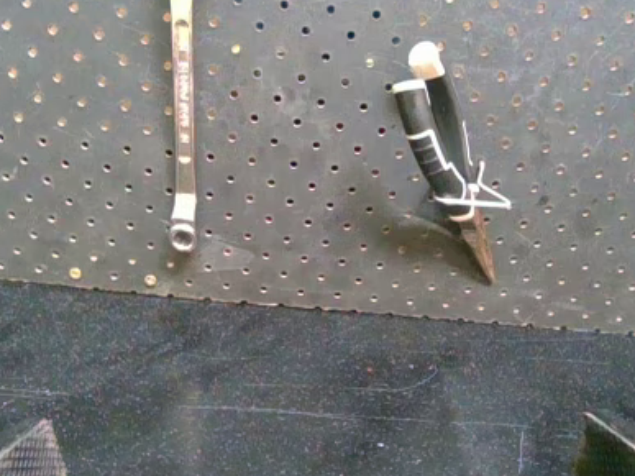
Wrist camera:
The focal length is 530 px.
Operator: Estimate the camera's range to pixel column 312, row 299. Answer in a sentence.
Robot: That's 0.374 m.
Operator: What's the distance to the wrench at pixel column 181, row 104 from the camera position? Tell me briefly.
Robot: Estimated at 0.309 m.
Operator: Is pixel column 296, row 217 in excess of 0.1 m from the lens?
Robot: Yes.
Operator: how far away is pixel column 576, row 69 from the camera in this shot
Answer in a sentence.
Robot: I'd say 0.315 m.
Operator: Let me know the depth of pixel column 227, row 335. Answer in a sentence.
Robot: It's roughly 0.343 m from the lens.
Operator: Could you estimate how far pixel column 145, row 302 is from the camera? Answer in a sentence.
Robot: It's about 0.362 m away.
